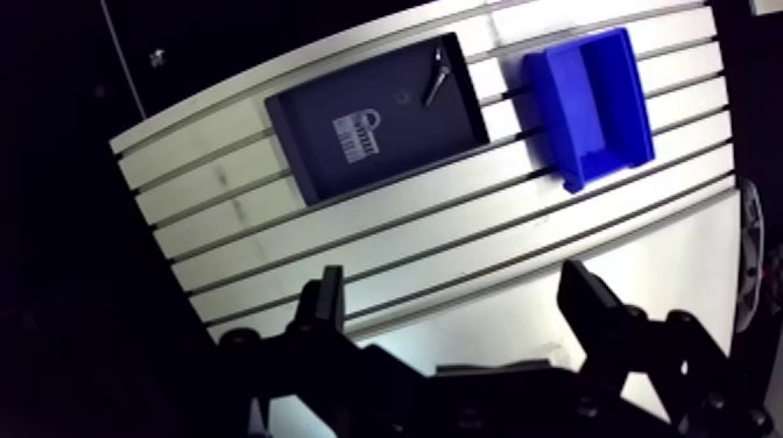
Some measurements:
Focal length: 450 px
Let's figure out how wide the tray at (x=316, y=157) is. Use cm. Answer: Approximately 13.0 centimeters.
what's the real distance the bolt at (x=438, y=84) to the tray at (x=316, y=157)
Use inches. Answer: About 6.1 inches, straight-line.
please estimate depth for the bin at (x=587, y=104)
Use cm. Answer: Around 47.1 centimeters.
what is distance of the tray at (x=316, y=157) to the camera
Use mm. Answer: Looks like 485 millimeters.
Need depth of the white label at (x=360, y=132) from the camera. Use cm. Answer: 47.6 centimeters from the camera.
